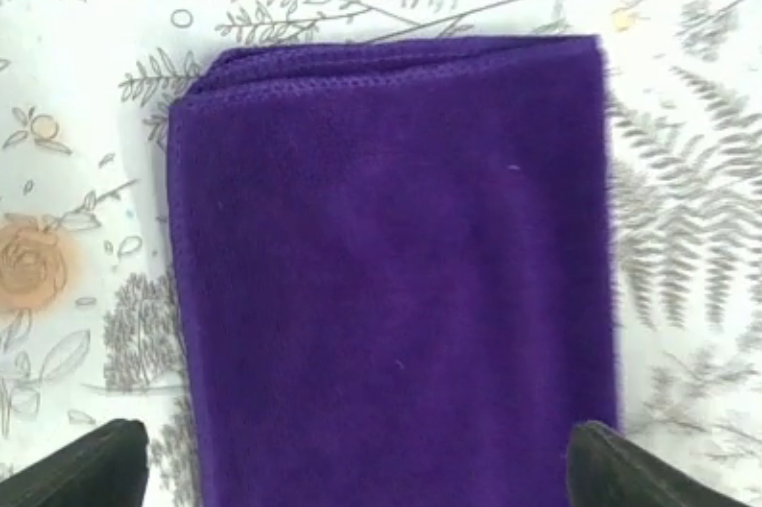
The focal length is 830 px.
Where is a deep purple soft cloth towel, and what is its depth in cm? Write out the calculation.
Location: (392, 233)
Edge pixels: (195, 426), (615, 408)
Size in the image = √((615 − 195)² + (426 − 408)²) = 420 px
Physical size ≈ 14.8 cm
Distance from the camera = focal length × physical size ÷ size in the image = 830 × 14.8 ÷ 420 = 29.2 cm
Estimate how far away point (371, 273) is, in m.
0.273
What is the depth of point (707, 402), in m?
0.319
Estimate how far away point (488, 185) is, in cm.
28.1
